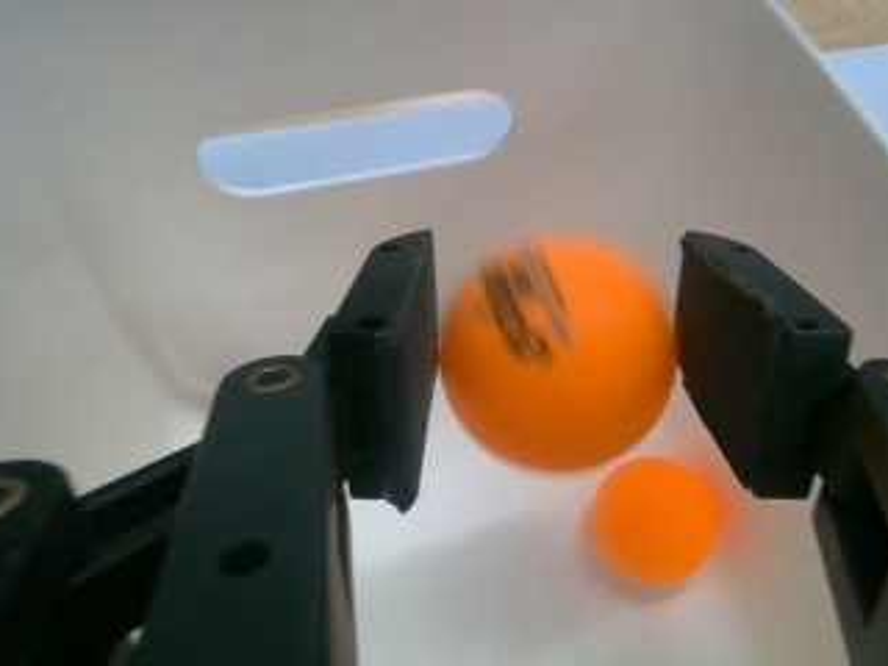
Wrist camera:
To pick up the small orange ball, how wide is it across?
1.6 inches
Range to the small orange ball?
7.6 inches
